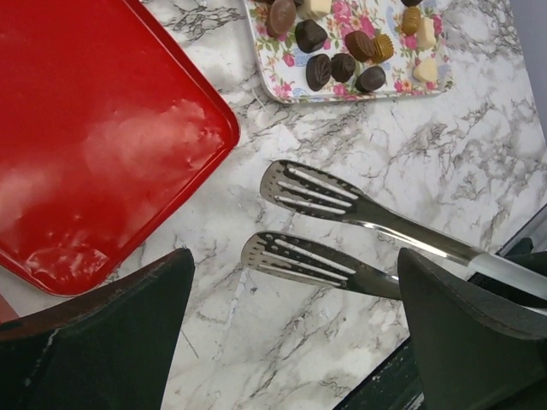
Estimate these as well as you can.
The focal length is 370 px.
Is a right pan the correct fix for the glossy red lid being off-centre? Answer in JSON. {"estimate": "no"}
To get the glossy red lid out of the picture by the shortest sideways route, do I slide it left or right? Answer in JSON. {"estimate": "left"}
